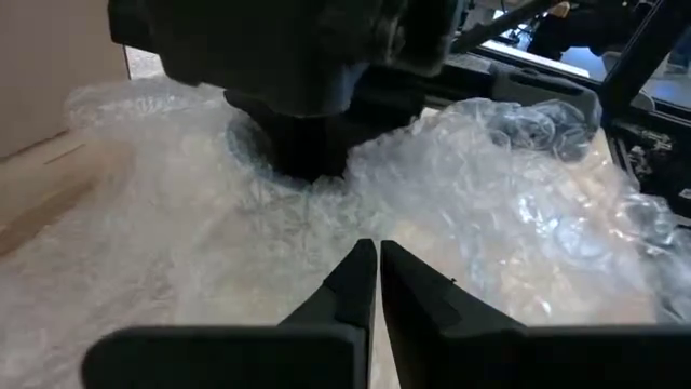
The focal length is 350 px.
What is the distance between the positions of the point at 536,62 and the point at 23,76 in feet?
1.959

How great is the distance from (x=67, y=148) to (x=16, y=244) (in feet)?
0.311

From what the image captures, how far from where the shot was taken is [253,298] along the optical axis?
0.205 metres

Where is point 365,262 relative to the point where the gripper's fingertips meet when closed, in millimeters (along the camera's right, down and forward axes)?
(-6, -3, -23)

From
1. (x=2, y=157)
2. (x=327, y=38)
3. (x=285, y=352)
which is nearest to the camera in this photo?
(x=285, y=352)

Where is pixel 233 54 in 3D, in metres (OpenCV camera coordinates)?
(-0.026, -0.032, 0.078)

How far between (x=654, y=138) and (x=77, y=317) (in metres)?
0.644

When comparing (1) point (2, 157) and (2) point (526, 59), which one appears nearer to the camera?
(1) point (2, 157)

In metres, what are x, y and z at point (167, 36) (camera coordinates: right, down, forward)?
(-0.042, -0.038, 0.081)

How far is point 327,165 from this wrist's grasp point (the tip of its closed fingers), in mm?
63

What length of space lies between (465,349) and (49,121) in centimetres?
33.8

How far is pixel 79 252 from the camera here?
0.687 ft

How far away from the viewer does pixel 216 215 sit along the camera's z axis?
24.4 centimetres

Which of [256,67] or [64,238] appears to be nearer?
[256,67]

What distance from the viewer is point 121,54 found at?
29.9 cm

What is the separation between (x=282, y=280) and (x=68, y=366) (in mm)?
110

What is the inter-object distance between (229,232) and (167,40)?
6.65 inches

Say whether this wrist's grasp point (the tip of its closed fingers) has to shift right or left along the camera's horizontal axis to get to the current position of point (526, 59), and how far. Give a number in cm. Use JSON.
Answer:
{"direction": "right", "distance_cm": 26.0}

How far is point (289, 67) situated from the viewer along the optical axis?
0.246 ft

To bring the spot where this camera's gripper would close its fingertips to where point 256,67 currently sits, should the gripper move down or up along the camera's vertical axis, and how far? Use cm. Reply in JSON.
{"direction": "up", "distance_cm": 4.8}

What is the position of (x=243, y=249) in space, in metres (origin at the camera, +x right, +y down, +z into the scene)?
(-0.068, 0.033, 0.227)

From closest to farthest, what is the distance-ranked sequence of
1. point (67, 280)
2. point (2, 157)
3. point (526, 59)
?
1. point (67, 280)
2. point (2, 157)
3. point (526, 59)

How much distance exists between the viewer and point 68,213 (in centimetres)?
22.8

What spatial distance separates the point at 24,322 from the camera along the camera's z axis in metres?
0.177

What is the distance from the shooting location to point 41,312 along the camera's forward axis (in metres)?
0.181

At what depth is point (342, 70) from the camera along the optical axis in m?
0.077

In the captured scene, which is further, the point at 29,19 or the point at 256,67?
the point at 29,19
